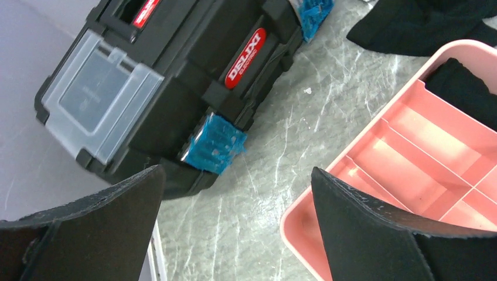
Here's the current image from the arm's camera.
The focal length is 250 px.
Looking at the image, does the pink tray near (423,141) sit to the right of the end effector? True or false?
True.

How far should the end effector advance along its axis to be level with the pink tray? Reply in plain English.
Still 5.4 inches.

